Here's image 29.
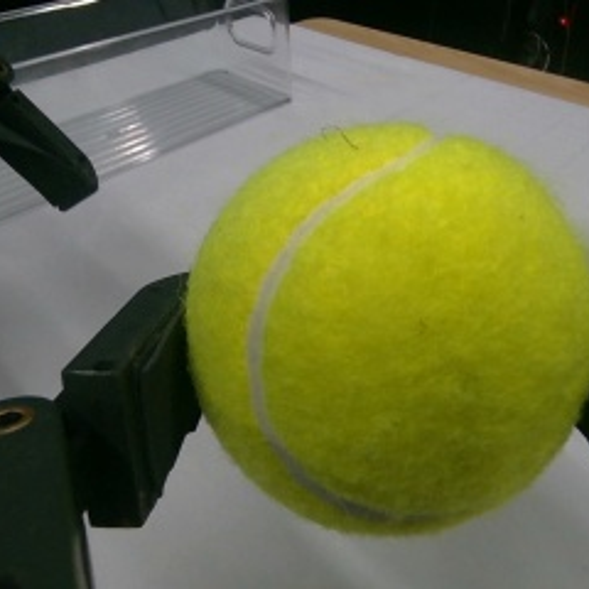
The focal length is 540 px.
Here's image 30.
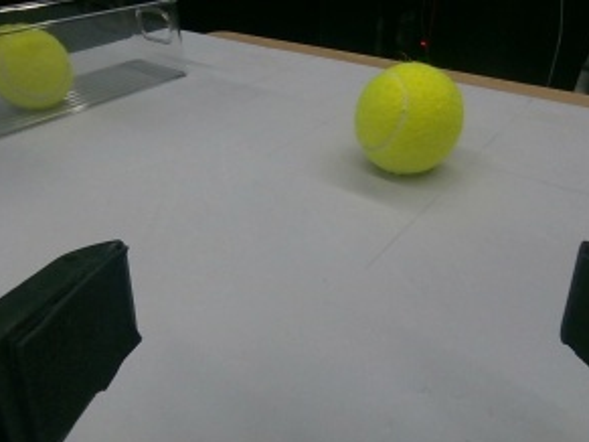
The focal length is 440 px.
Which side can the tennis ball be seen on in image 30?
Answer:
right
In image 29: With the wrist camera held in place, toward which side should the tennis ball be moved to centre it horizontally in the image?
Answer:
left
